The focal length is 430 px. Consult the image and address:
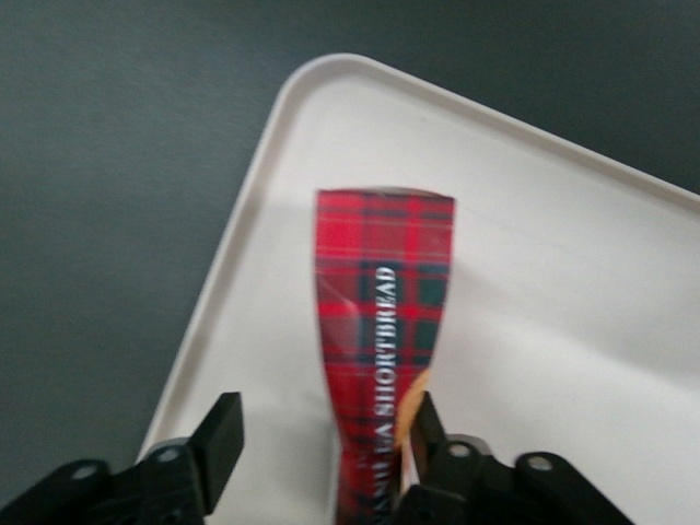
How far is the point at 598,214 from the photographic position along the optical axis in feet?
0.738

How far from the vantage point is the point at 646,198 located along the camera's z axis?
226 mm

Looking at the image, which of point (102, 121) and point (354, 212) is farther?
point (102, 121)

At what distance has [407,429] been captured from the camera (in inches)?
5.15

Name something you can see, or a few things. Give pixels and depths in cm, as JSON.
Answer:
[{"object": "smooth cream-white plastic tray", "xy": [568, 284], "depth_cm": 22.5}]

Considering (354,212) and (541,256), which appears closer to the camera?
(354,212)

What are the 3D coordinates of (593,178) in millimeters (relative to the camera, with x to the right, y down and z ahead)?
(128, -48, 225)

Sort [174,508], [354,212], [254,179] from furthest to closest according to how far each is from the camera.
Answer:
[254,179] > [354,212] > [174,508]

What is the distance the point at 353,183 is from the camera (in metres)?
0.221

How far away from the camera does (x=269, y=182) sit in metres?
0.219

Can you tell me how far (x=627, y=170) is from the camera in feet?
0.728

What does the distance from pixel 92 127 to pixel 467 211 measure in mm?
199

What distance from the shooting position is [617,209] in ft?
0.739

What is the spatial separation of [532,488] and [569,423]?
0.156 meters

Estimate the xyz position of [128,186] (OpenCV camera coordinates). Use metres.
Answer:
(-0.116, -0.042, 0.218)

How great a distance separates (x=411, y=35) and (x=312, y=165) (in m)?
0.086

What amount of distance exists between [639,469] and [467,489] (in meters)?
0.196

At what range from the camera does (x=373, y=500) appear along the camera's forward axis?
13.0cm
